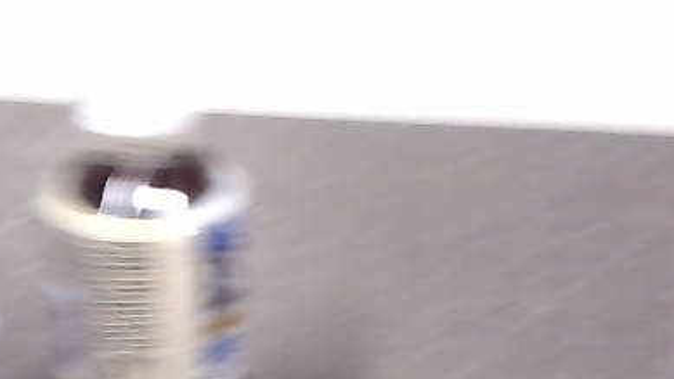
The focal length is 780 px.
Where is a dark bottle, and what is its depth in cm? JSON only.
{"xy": [142, 210], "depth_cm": 22.4}
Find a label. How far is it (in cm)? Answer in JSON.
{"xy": [146, 293], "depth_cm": 23.2}
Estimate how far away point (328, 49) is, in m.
0.68
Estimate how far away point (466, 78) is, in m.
0.68
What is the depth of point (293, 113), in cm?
72.1
